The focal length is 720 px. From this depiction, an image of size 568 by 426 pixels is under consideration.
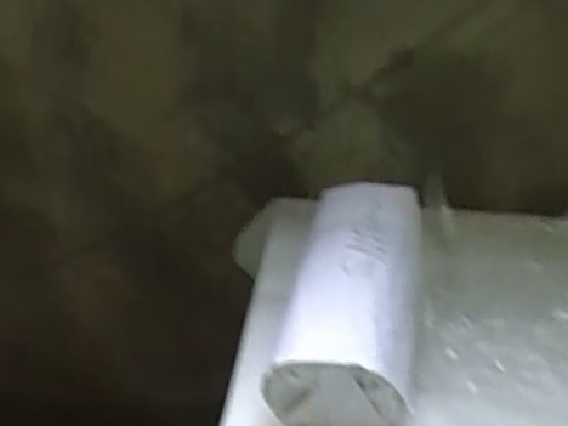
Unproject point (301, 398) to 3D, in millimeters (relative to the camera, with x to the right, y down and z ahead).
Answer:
(13, 142, 550)

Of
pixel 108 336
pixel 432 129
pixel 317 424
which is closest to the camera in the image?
pixel 317 424

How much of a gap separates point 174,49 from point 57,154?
0.935 ft

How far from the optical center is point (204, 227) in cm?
109.8

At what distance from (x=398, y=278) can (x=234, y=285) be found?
0.555m

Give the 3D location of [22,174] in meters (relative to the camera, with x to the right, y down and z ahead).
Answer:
(-0.405, -0.060, 1.104)

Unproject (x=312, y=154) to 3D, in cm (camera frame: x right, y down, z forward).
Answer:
(3.6, -7.5, 92.6)

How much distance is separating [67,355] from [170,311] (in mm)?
201

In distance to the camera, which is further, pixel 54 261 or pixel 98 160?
pixel 54 261

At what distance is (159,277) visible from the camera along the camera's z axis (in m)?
1.161

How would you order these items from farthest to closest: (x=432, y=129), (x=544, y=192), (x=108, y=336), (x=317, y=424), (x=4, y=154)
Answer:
(x=108, y=336) → (x=4, y=154) → (x=544, y=192) → (x=432, y=129) → (x=317, y=424)

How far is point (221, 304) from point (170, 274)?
0.095m

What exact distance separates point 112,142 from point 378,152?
379 mm

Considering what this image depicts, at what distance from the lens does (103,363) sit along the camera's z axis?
120.8 cm

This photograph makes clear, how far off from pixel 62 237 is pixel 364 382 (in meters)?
0.758

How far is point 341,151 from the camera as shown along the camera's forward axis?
2.992 feet

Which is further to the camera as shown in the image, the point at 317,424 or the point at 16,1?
the point at 16,1

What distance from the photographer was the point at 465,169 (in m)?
0.941

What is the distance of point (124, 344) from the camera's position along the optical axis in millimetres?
1200

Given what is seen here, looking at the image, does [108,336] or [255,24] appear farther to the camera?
[108,336]

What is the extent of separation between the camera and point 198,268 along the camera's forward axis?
1143mm

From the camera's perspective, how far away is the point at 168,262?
1.145 m

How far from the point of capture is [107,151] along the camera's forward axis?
1033 mm
